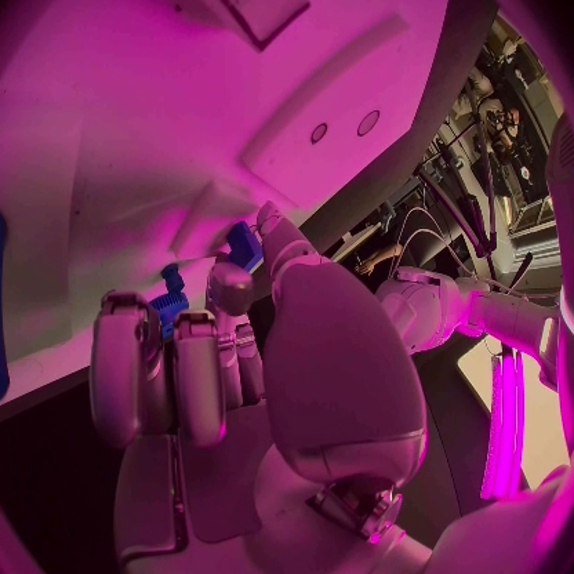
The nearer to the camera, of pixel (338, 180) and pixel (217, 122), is pixel (217, 122).
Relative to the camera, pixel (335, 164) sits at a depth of 14.1 centimetres.
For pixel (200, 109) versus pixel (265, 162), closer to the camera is pixel (200, 109).
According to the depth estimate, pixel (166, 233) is 9.2 centimetres from the camera.
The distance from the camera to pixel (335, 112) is 8.7 centimetres.
